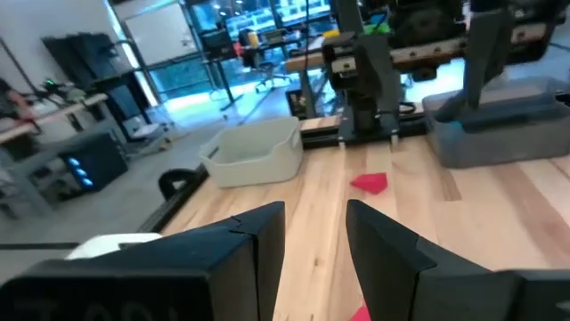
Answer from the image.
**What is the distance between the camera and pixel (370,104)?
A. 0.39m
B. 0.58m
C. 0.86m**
B. 0.58m

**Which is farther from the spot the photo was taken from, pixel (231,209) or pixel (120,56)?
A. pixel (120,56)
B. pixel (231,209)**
A. pixel (120,56)

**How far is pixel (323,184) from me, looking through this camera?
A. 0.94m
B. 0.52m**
B. 0.52m

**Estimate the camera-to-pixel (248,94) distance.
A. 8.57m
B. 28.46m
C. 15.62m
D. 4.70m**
D. 4.70m

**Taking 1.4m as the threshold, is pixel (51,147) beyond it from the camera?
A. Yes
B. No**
A. Yes

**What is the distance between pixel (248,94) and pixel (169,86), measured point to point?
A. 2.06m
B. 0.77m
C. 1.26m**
C. 1.26m

